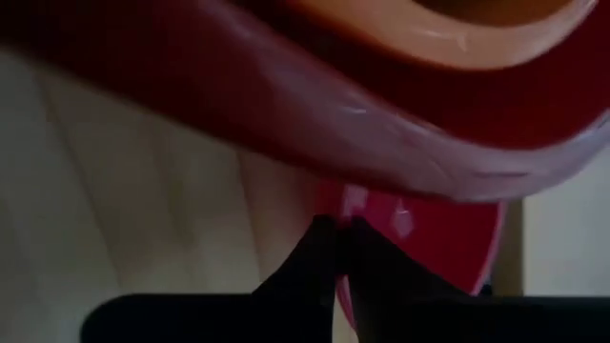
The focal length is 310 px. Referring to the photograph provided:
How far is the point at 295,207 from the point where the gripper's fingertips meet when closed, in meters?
0.039

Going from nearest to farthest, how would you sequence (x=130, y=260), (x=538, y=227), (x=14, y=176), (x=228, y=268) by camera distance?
(x=14, y=176)
(x=130, y=260)
(x=228, y=268)
(x=538, y=227)

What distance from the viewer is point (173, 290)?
114 mm

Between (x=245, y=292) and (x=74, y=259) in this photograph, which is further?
(x=245, y=292)

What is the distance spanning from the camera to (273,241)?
0.460ft

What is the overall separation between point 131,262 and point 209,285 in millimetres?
32

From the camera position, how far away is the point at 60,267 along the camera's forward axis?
0.091 m

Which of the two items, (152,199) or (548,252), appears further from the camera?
(548,252)

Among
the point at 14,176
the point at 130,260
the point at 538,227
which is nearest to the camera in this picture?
the point at 14,176

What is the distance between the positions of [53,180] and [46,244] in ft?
0.061

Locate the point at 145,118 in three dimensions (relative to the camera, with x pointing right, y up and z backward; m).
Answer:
(-0.053, 0.018, -0.102)

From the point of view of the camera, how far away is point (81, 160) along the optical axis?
3.64 inches

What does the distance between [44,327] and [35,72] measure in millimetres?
73

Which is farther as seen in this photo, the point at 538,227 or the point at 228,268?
the point at 538,227

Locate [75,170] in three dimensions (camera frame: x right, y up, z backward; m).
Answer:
(-0.069, 0.001, -0.092)

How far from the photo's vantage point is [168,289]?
11.2cm

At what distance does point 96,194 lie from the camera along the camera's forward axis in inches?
3.77

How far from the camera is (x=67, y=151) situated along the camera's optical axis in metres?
0.090

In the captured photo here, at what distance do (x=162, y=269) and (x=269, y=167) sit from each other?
0.187 feet

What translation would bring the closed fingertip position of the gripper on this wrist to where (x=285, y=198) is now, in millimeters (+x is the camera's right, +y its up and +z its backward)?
(-19, 7, -33)

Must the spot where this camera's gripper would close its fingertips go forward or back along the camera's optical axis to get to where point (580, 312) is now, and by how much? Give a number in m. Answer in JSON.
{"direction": "back", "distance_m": 0.075}

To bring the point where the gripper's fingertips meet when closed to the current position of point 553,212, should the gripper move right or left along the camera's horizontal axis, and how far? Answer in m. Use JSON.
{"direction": "right", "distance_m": 0.222}

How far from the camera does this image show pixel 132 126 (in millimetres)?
100

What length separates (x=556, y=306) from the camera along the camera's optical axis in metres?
0.034

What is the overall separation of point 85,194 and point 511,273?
0.295 metres

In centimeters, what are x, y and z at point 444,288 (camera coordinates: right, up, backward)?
(2.7, -2.2, -5.9)

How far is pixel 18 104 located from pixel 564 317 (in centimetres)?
12.1
